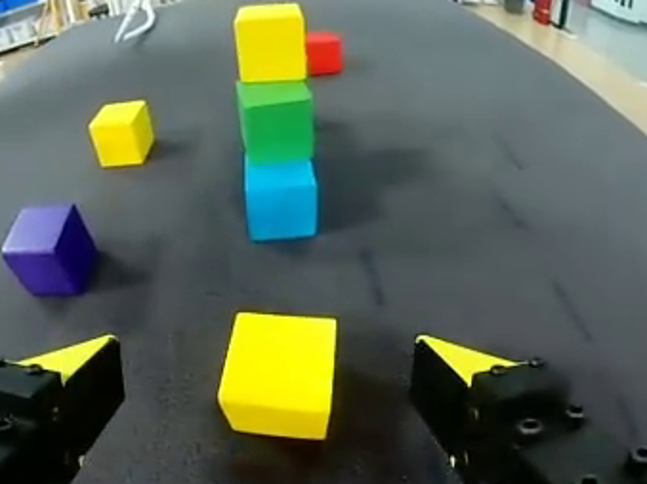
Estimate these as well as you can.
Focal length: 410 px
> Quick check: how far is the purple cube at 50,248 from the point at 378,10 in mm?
515 mm
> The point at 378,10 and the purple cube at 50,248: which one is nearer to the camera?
the purple cube at 50,248
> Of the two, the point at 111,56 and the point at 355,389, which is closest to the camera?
the point at 355,389
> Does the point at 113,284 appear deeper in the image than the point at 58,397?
yes
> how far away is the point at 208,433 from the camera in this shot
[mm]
118 mm
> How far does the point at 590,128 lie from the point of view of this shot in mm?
268 mm
